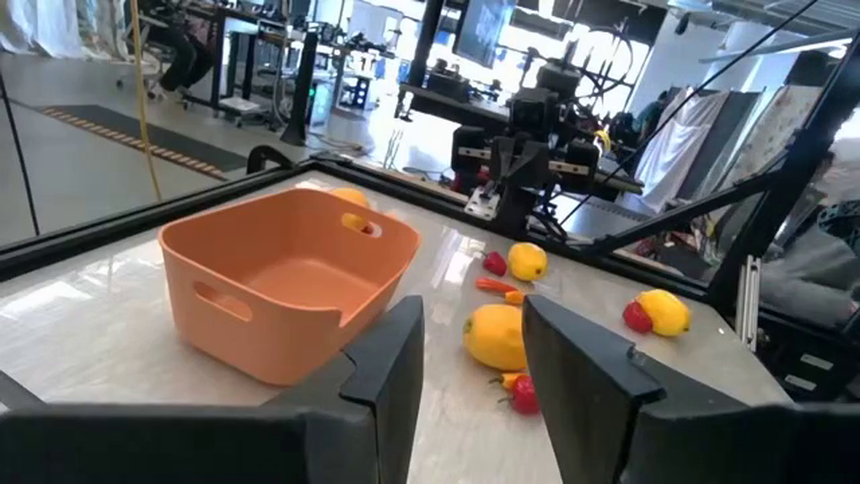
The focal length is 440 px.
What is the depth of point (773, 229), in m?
0.66
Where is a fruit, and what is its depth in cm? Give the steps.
Position in the image: (493, 343)
Opposite edges: (495, 304), (495, 367)
Size in the image = 367 - 304 = 63 px
True size ≈ 5.6 cm
Distance from the camera = focal length × true size / size in the image = 440 × 5.6 / 63 = 39.1 cm
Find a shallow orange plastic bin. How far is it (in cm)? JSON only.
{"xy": [282, 277], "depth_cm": 43.0}
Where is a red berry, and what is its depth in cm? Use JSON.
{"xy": [637, 317], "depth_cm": 54.3}
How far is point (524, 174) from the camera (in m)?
0.53
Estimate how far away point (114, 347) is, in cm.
29.8
